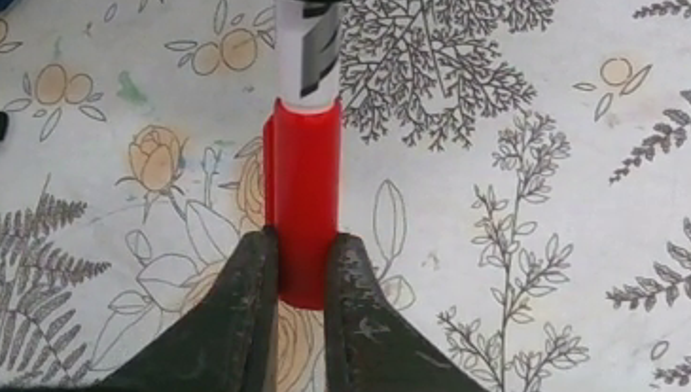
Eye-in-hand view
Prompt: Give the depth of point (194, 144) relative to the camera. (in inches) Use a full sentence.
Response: The distance from the camera to point (194, 144) is 9.0 in.

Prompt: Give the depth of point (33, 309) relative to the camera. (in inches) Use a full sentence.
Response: The distance from the camera to point (33, 309) is 9.0 in.

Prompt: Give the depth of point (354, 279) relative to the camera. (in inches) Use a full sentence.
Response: The distance from the camera to point (354, 279) is 4.7 in.

